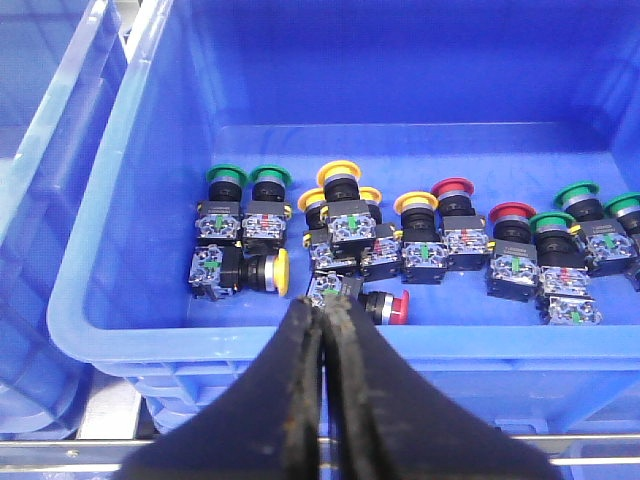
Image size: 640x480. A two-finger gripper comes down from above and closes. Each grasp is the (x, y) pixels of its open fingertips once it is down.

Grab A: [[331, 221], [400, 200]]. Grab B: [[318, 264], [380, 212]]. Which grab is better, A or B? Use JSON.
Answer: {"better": "B", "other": "finger_hits_object"}

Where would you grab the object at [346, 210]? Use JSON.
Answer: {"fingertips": [[314, 247], [383, 228]]}

